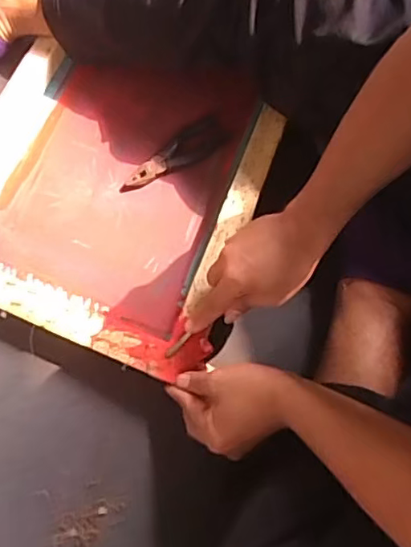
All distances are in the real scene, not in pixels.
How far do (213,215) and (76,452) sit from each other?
29.8 centimetres

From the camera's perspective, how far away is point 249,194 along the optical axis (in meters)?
0.651

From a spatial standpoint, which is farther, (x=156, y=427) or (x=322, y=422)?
(x=156, y=427)

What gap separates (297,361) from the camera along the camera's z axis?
0.622 m

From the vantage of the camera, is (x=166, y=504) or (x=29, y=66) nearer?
(x=166, y=504)

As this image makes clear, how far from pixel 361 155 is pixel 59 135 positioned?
0.407m

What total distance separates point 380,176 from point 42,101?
0.462 meters

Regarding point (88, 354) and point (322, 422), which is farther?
point (88, 354)

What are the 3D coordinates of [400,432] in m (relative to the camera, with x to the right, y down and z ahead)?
(0.144, 0.112, 0.458)

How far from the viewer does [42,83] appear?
71.4cm

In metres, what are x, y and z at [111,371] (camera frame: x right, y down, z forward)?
(-0.106, 0.103, 0.650)

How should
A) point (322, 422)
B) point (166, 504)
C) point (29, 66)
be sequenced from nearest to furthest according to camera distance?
point (322, 422) < point (166, 504) < point (29, 66)

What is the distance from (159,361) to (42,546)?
0.681 ft

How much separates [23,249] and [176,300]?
0.654 ft

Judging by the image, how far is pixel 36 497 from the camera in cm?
62.5

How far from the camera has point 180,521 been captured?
2.019 feet

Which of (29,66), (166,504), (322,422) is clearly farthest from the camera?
(29,66)

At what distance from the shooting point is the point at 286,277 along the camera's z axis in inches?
22.01

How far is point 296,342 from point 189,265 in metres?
0.150

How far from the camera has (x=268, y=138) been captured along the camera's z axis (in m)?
0.658

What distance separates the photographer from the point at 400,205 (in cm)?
57.0

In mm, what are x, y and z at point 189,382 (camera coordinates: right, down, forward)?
(-18, 104, 596)

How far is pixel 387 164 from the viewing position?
0.500 m
